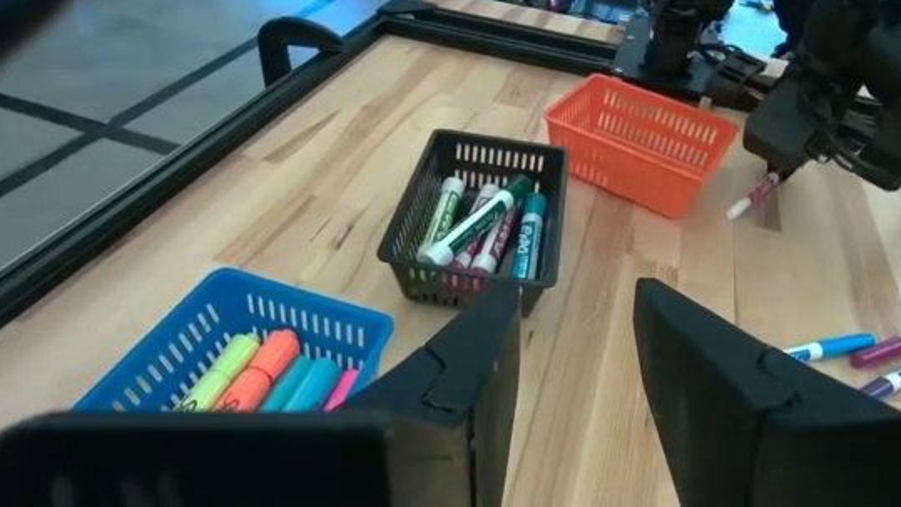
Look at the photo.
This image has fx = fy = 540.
The in-plane displacement between the gripper axis and the blue-capped marker at (834,347) amounts to 20 cm right and 16 cm down.
The approach-axis offset between the TCP and the black bin at (482,158) is 34 cm.
The left-right offset of the black bin at (482,158) with respect to the end effector is 5 cm left.
